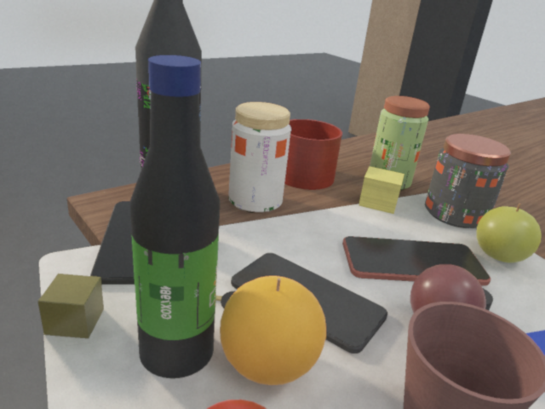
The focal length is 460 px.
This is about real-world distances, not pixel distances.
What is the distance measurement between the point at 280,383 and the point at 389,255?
0.764ft

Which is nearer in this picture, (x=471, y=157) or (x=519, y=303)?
(x=519, y=303)

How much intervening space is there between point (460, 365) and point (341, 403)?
9.7 cm

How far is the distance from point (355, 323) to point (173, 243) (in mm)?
200

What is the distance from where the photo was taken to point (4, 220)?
77.07 inches

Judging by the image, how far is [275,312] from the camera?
0.320 meters

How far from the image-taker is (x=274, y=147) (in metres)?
0.545

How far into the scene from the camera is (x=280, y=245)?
0.526 meters

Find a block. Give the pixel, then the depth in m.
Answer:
(381, 190), 0.613 m

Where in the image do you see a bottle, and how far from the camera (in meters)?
(174, 227), 0.287 meters

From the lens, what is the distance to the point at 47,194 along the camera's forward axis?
218.5 cm

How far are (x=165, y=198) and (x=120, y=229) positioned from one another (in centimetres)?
25.2

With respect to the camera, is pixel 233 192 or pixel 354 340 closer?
pixel 354 340

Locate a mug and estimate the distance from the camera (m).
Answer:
(312, 154), 0.639 m

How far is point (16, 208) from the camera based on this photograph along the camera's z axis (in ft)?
6.729

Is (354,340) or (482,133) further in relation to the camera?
(482,133)

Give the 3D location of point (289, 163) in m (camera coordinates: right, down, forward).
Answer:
(0.024, -0.059, 0.656)

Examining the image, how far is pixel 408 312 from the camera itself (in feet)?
1.457

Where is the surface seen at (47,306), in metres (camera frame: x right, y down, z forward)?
(-0.178, 0.080, 0.361)

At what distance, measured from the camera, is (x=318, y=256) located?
1.690 feet
